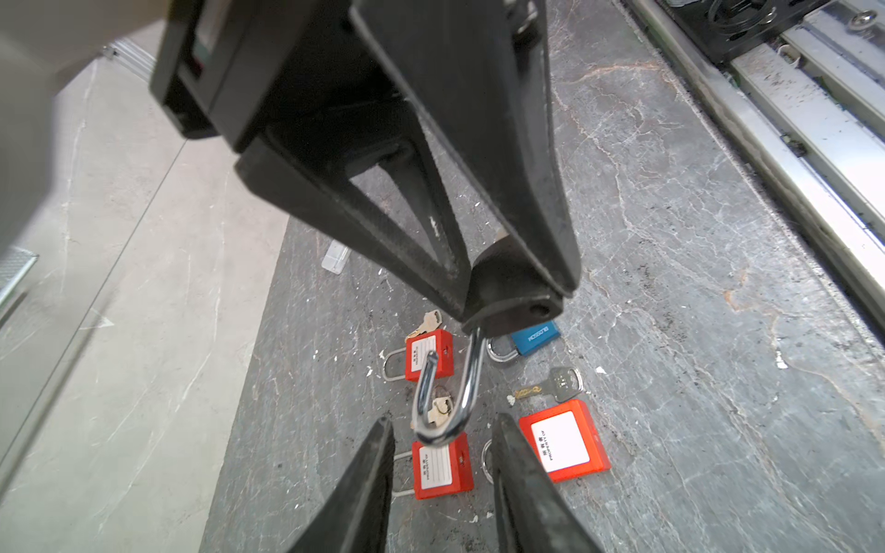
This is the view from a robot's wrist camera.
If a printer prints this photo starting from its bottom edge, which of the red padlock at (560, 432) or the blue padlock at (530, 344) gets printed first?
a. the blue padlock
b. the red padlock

b.

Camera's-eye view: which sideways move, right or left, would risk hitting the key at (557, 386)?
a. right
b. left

a.

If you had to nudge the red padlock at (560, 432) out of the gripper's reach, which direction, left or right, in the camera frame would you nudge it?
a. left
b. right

b.

